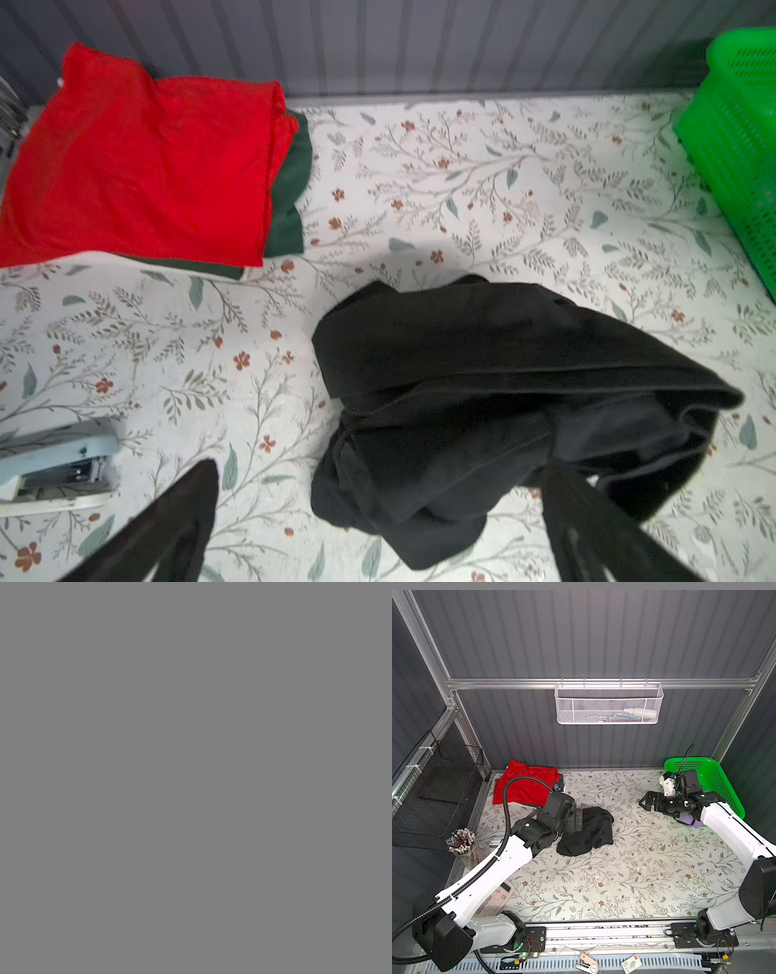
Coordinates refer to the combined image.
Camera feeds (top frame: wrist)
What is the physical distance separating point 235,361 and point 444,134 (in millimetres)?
378

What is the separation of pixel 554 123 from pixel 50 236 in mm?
615

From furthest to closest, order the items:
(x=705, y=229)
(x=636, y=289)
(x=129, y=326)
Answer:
1. (x=705, y=229)
2. (x=636, y=289)
3. (x=129, y=326)

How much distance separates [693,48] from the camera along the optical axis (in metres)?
0.505

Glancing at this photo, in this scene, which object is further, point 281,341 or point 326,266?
point 326,266

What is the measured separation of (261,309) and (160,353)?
10.4 cm

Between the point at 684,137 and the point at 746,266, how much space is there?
0.184 meters

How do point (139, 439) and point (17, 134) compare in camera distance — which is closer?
point (139, 439)

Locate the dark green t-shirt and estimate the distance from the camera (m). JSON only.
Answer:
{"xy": [288, 202], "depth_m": 0.369}

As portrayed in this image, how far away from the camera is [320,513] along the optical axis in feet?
0.867

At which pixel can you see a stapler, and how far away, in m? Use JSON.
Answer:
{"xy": [38, 469], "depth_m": 0.250}

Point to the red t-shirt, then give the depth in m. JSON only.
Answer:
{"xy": [138, 166], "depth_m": 0.327}

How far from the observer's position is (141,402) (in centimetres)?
30.0

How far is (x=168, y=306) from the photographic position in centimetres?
33.5

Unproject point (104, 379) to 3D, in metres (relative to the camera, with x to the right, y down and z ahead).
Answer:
(-0.273, 0.079, 0.304)

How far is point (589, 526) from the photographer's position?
7.5 cm

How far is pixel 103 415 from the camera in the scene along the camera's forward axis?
293mm

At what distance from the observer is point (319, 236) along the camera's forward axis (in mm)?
382

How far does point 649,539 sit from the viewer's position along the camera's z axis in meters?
0.067

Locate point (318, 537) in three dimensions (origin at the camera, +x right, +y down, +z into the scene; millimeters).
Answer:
(-59, 195, 274)
